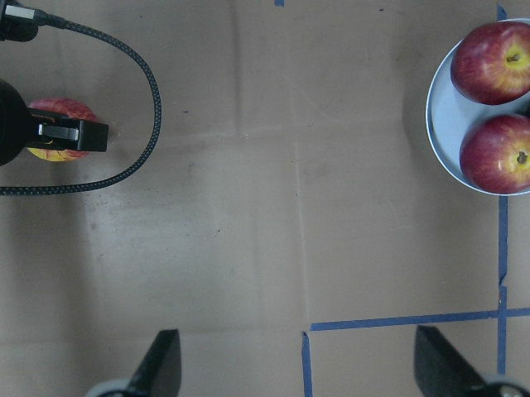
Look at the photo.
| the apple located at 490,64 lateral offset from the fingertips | 19.1 centimeters to the right. |
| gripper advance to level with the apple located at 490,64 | 21.0 centimeters. |
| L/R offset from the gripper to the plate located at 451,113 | 18.7 centimeters to the right. |
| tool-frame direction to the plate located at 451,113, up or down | Up. |
